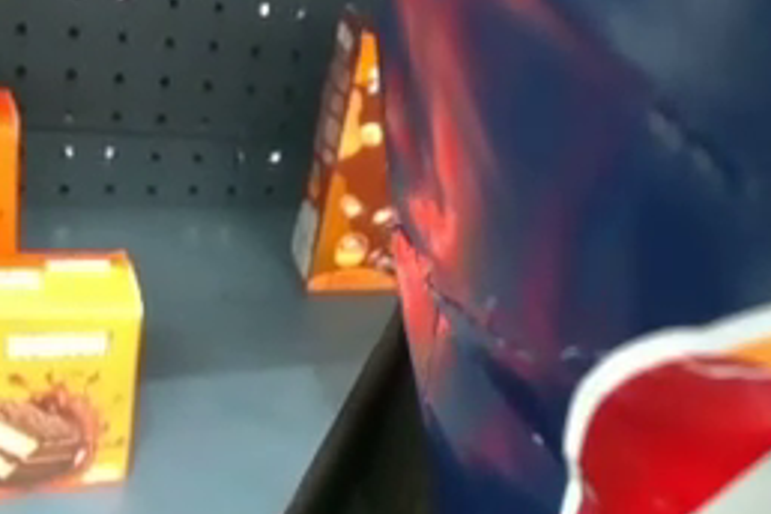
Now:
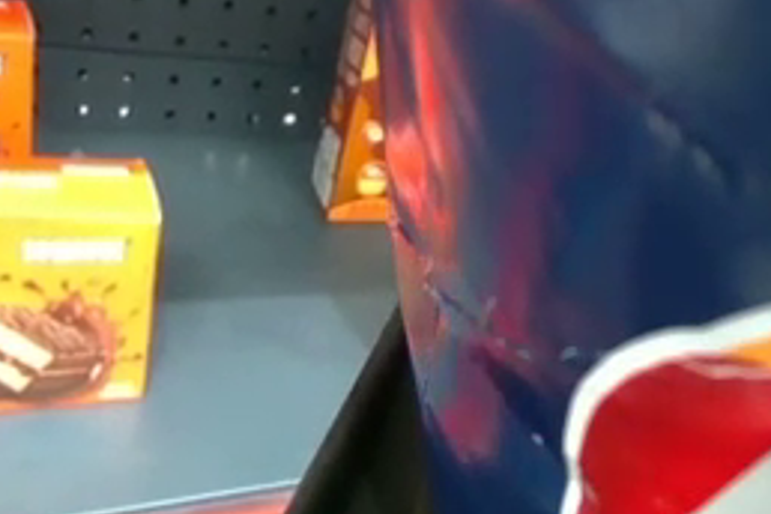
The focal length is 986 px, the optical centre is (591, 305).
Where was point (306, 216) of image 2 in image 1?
[285, 288]
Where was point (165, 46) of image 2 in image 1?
[147, 125]
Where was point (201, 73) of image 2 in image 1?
[183, 150]
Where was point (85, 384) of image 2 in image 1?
[69, 469]
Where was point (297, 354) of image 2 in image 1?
[276, 427]
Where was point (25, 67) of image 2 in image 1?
[9, 158]
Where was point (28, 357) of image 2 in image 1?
[13, 445]
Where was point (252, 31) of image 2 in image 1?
[232, 109]
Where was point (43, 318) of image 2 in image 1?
[28, 408]
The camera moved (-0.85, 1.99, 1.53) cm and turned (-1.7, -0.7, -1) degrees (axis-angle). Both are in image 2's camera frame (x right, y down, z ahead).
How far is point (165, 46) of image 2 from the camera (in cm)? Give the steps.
In image 1: (147, 125)
Lens distortion: small
Corrected for the turn = (147, 125) rotated by (1.7, 0.7, 1) degrees = (162, 88)
Disparity in y = 88 - 46 = 42 px
Pixels from centre = 88 - 305 = -217 px
Depth = (focal length * move down - pixels from centre * move ahead) / disparity = (986 * 1.99 - (-217) * 1.53) / 42 = (1962.14 - (-332.01)) / 42 = 2294.15 / 42 = 54.6 cm
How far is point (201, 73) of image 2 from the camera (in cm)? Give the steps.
In image 1: (183, 150)
Lens distortion: small
Corrected for the turn = (183, 150) rotated by (1.7, 0.7, 1) degrees = (198, 114)
Disparity in y = 114 - 73 = 41 px
Pixels from centre = 114 - 305 = -191 px
Depth = (focal length * move down - pixels from centre * move ahead) / disparity = (986 * 1.99 - (-191) * 1.53) / 41 = (1962.14 - (-292.23)) / 41 = 2254.37 / 41 = 55.0 cm
